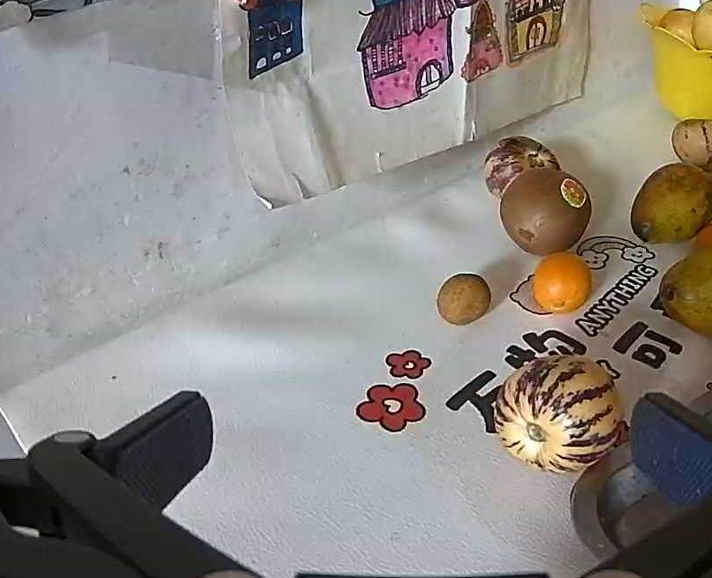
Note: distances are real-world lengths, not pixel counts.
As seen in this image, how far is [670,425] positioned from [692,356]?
0.25 meters

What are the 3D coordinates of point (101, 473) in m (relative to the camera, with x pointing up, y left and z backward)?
(-0.026, 0.036, -0.086)

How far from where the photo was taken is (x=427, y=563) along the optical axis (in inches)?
9.36

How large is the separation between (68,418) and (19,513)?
0.23m

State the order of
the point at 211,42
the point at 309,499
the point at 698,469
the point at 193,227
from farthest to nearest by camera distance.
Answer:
the point at 193,227
the point at 211,42
the point at 309,499
the point at 698,469

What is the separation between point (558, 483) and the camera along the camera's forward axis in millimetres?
265

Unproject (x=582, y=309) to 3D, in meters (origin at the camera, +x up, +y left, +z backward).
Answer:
(-0.013, -0.131, -0.364)

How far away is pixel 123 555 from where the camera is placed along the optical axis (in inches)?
2.68

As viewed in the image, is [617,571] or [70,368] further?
[70,368]

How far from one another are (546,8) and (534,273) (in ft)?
0.84

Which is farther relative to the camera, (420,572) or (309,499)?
(309,499)

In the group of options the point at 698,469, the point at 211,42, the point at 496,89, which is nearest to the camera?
the point at 698,469

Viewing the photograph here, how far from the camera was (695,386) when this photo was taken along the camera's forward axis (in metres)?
0.30

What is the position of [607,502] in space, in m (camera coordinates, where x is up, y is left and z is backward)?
(-0.089, -0.101, -0.244)

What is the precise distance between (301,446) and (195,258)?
139 mm

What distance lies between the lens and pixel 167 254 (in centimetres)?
36.0

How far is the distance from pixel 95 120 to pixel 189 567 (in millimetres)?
279

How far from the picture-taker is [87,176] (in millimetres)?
306

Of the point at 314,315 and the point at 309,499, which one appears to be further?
the point at 314,315

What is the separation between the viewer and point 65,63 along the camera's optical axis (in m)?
0.27

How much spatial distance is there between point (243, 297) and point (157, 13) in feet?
0.54

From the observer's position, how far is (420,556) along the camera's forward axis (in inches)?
9.50

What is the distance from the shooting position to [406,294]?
0.38 m
